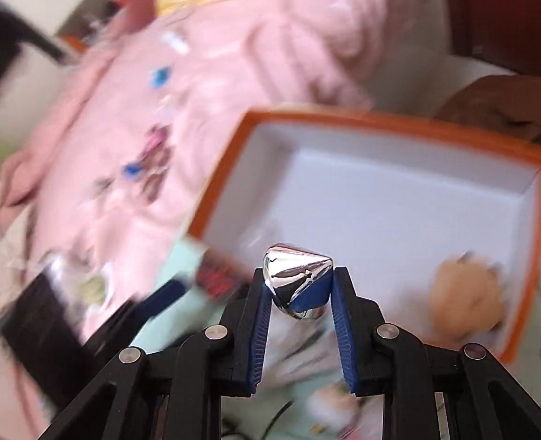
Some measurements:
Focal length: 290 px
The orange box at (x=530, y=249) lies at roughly twelve centimetres from the camera.
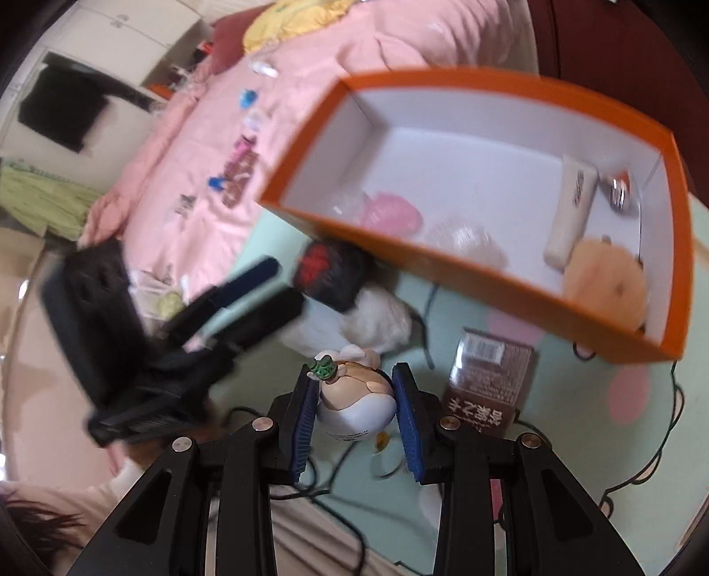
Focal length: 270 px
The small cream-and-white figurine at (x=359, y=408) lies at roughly ten centimetres from the camera.
